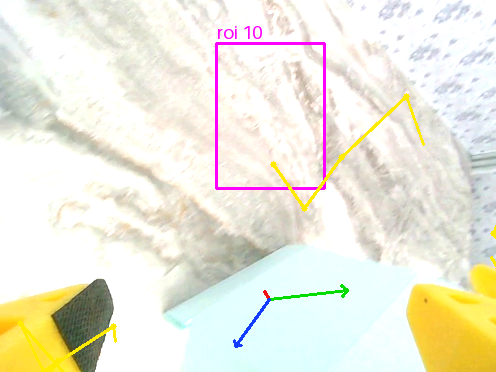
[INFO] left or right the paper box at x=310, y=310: right
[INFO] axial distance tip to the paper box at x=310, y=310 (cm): 8.0
